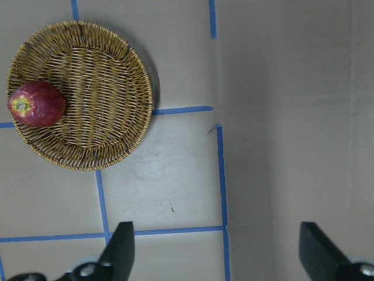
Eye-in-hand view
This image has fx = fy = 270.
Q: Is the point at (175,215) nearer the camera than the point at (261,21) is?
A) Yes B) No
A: B)
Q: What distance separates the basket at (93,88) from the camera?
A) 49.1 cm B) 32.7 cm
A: A)
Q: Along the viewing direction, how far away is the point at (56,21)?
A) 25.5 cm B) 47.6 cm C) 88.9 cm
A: B)
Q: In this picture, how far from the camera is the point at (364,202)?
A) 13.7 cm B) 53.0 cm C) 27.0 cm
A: B)
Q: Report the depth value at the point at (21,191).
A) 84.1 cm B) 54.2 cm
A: B)
